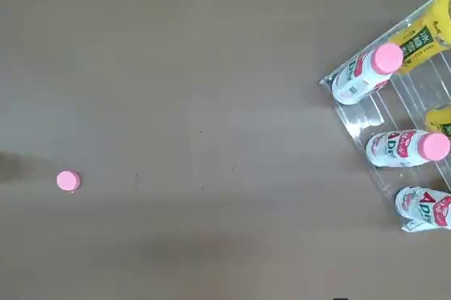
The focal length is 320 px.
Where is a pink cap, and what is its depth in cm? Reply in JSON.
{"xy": [387, 57], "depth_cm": 42.2}
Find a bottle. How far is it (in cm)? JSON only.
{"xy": [368, 72], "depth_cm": 45.1}
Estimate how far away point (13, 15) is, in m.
0.592
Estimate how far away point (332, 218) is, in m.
0.644
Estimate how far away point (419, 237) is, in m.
0.651
